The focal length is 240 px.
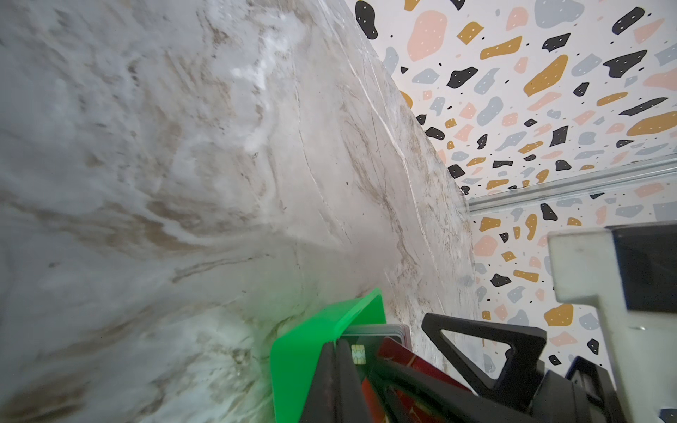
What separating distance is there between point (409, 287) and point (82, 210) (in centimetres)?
29.3

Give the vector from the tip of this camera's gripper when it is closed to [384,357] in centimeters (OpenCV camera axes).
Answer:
(3.0, 2.7, 4.9)

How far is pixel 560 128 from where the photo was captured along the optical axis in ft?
1.496

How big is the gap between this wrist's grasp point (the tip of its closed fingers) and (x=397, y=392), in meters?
0.068

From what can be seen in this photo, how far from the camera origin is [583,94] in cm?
39.1

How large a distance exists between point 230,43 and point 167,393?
18.4 cm

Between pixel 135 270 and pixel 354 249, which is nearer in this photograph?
pixel 135 270

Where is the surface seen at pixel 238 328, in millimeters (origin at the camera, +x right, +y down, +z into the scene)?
(-52, 55, 129)

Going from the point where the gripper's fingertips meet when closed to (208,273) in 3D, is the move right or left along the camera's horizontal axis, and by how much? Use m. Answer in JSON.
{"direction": "left", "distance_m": 0.065}

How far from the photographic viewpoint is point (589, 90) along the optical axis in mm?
383

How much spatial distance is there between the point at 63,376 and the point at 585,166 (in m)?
0.821

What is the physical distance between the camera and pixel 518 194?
0.636 meters

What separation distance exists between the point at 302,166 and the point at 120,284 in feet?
0.414

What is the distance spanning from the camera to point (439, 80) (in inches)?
15.65

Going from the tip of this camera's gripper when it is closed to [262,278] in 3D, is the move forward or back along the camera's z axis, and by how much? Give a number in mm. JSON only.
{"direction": "forward", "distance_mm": 49}

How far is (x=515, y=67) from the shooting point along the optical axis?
365 mm

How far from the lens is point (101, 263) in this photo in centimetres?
9.3

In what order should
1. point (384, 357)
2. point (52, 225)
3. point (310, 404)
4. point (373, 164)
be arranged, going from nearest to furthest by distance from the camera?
point (310, 404) < point (52, 225) < point (384, 357) < point (373, 164)

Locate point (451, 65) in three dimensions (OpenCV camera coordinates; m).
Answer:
(0.184, -0.227, 0.374)

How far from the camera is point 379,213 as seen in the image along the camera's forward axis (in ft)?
0.887

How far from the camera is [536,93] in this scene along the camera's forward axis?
0.398m

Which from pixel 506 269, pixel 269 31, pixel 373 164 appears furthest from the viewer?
pixel 506 269

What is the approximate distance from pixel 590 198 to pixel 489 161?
258 millimetres

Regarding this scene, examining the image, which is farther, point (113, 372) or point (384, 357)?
point (384, 357)

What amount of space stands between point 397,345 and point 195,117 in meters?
0.170

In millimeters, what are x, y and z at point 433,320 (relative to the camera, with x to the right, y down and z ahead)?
(83, 79, 199)

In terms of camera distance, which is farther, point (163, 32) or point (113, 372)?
point (163, 32)
